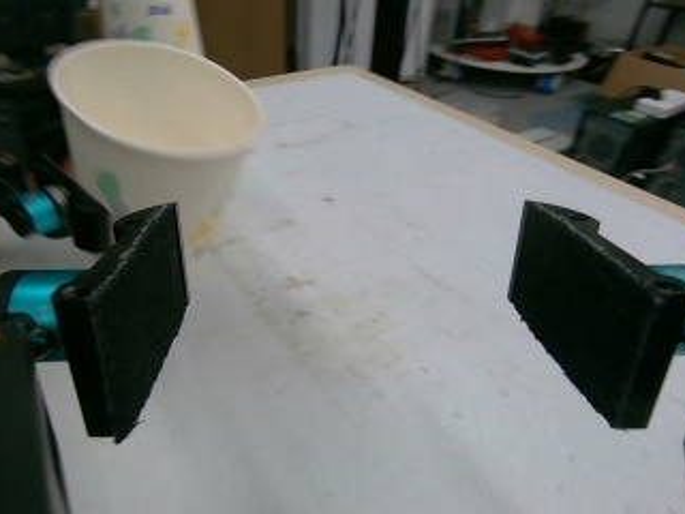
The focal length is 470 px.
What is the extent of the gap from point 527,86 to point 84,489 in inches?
125.47

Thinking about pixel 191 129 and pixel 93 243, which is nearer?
pixel 93 243

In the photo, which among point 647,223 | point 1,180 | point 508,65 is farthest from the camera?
point 508,65

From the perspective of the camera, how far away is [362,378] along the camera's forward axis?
266 mm

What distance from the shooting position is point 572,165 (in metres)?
0.502

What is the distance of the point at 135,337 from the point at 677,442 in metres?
0.279

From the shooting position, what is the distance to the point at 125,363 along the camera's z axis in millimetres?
76

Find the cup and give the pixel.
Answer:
(153,118)

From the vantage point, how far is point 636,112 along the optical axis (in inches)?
58.83

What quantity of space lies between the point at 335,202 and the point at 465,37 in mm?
3030

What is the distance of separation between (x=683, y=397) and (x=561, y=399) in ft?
0.230

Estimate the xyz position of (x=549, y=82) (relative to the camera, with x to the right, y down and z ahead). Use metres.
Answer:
(1.213, -1.031, 2.816)

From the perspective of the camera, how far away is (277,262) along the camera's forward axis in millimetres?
343

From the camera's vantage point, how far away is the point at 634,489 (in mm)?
227

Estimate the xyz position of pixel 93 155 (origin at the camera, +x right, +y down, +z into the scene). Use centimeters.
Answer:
(-9.4, -3.8, 16.9)

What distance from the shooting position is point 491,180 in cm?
46.6

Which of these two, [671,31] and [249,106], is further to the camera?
[671,31]

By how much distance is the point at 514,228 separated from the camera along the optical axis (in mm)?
401
